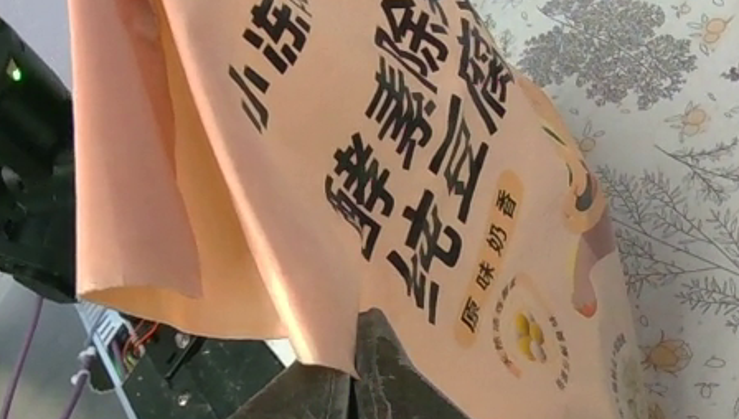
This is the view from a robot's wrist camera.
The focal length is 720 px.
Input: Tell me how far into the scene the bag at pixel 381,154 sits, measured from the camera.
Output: 16.1 centimeters.
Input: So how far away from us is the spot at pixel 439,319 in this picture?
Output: 16.1 centimeters.
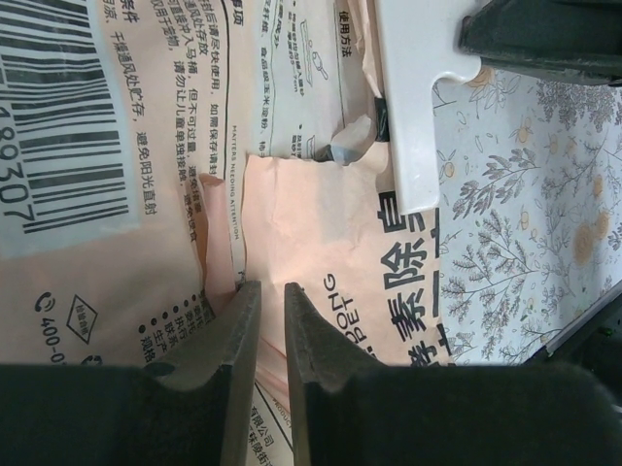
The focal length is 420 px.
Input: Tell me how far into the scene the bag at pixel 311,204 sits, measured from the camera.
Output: 16.1 centimeters.
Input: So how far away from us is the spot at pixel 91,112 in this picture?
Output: 9.2 centimeters.
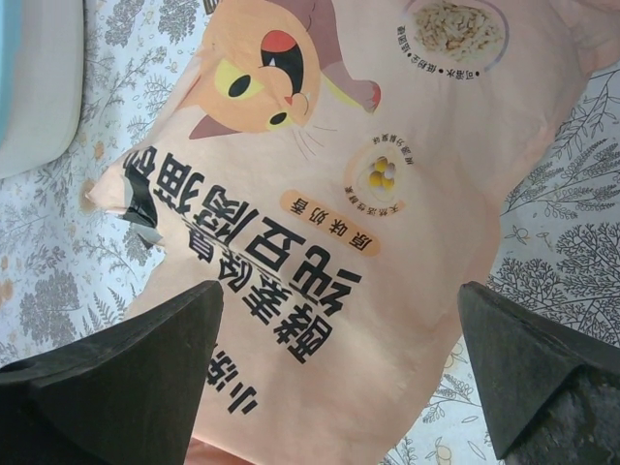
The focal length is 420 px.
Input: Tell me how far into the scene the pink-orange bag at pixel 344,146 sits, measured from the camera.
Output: 20.0 centimeters.
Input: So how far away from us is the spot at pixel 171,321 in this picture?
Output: 10.9 centimeters.
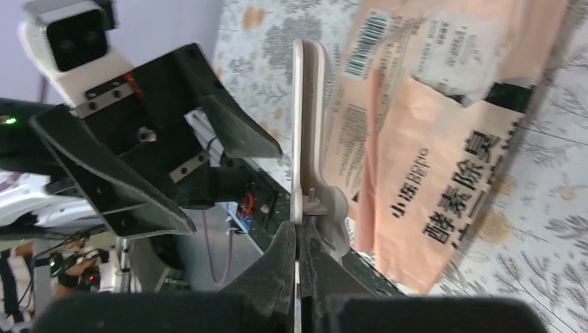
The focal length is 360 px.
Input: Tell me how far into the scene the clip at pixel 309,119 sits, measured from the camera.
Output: 14.0 centimeters.
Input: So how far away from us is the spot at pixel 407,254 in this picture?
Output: 31.6 centimeters.
